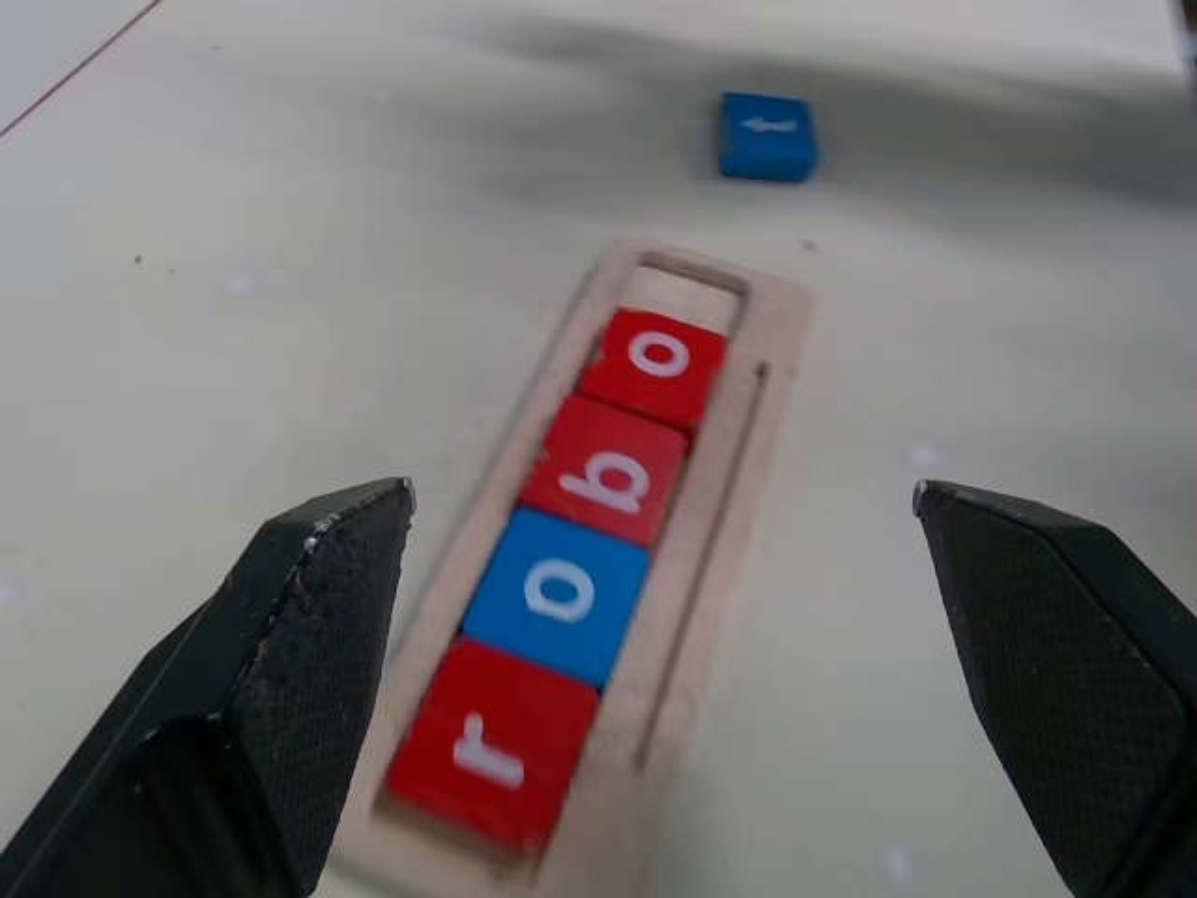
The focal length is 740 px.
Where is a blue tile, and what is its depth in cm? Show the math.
Position in the image: (769, 137)
Edge pixels: (716, 134), (817, 143)
Size in pixels = √((817 - 716)² + (143 - 134)²) = 101 px
Real size ≈ 3.2 cm
Distance = focal length × real size / size in pixels = 740 × 3.2 / 101 = 23.4 cm
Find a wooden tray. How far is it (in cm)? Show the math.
Position in the image: (722, 524)
Edge pixels: (445, 544), (720, 625)
Size in pixels = √((720 - 445)² + (625 - 544)²) = 287 px
Real size ≈ 6.2 cm
Distance = focal length × real size / size in pixels = 740 × 6.2 / 287 = 16.0 cm
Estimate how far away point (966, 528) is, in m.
0.09
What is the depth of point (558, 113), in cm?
24.4
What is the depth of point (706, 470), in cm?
17.5
